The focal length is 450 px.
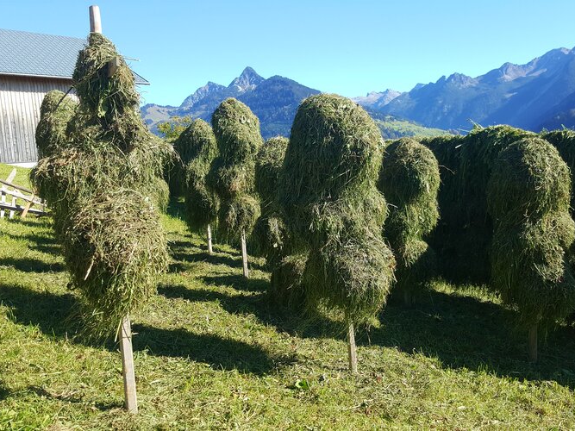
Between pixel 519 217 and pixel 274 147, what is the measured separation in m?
5.22

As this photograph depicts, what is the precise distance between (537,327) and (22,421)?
7.18 metres

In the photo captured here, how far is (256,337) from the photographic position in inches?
292

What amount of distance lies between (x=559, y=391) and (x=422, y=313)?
3.69m

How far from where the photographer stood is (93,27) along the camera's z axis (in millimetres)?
5141

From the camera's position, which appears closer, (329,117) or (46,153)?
(329,117)

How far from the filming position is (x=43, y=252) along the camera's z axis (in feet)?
35.8

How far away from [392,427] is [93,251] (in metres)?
3.61

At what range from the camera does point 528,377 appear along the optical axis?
6678mm

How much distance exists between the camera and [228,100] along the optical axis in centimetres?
1109

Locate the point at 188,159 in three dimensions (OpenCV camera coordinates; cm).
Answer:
(-278, -159, 1284)

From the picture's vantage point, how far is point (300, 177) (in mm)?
6075

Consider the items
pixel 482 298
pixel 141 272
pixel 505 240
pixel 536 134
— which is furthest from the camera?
pixel 482 298

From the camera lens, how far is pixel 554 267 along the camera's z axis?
6.64 m

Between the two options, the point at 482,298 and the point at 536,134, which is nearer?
the point at 536,134

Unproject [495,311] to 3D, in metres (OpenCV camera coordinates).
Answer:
(4.82, 2.23, 10.09)

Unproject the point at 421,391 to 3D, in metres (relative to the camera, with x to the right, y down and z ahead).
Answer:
(1.78, 2.34, 5.83)

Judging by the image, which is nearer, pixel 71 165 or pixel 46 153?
pixel 71 165

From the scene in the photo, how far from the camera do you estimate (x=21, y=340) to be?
19.8 ft

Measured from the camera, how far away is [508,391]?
606 cm

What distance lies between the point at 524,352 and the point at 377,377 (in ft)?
10.9

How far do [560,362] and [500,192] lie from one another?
3147mm

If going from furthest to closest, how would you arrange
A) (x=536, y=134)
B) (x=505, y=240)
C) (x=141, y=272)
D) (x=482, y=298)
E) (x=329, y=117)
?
(x=482, y=298) > (x=536, y=134) > (x=505, y=240) > (x=329, y=117) > (x=141, y=272)
